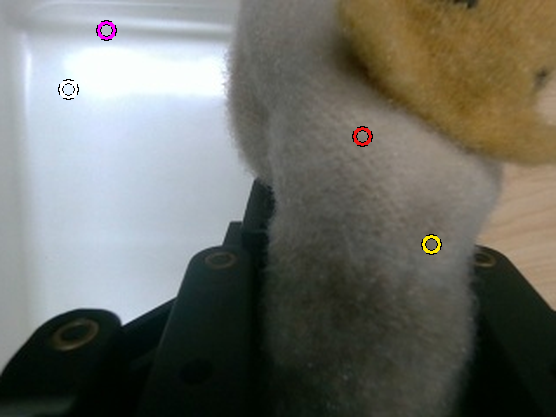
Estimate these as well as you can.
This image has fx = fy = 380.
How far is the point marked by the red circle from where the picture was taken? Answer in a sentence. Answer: The depth is 2.3 inches.
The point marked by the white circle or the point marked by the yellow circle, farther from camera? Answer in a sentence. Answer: The point marked by the white circle is further away.
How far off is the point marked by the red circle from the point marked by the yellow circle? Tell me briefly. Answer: Best guess: 0.8 inches.
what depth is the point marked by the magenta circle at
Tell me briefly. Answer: Roughly 9.7 inches from the viewpoint.
